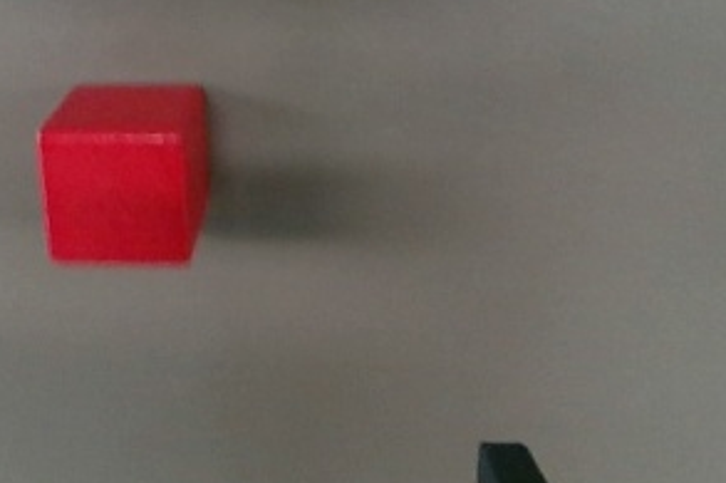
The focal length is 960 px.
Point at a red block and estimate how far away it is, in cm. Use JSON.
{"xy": [127, 177], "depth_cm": 29.8}
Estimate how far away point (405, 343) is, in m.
0.374
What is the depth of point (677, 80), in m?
0.335
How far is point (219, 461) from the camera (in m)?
0.396
